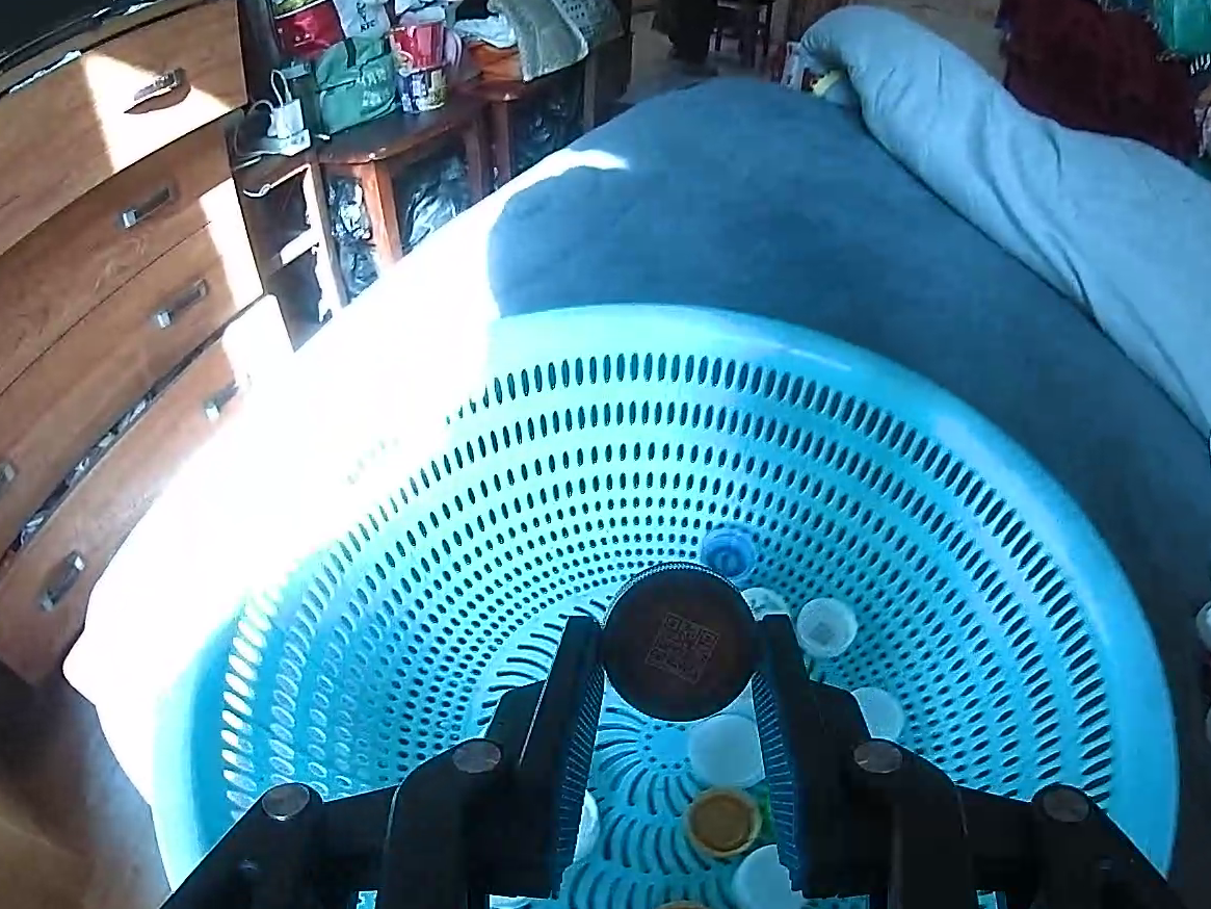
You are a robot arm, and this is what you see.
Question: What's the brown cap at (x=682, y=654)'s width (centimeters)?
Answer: I'd say 2.7 centimeters.

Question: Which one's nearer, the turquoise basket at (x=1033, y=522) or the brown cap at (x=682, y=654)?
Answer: I'd say the brown cap.

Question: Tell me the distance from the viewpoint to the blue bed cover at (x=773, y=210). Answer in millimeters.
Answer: I'd estimate 653 millimeters.

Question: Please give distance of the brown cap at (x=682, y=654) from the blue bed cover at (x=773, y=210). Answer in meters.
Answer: approx 0.644 meters

